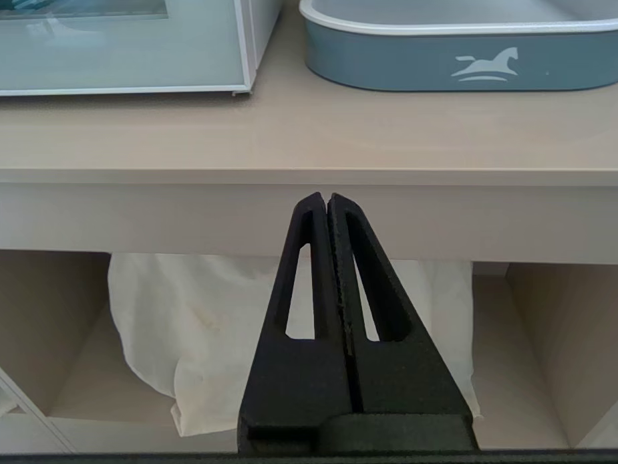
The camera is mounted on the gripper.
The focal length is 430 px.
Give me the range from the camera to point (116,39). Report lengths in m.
~0.369 meters

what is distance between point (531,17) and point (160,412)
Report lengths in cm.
~77.1 centimeters

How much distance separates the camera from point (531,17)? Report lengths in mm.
~542 millimeters

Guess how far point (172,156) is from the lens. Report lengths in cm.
~34.5 centimeters

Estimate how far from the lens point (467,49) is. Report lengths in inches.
~15.2 inches

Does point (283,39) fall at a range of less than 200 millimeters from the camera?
no

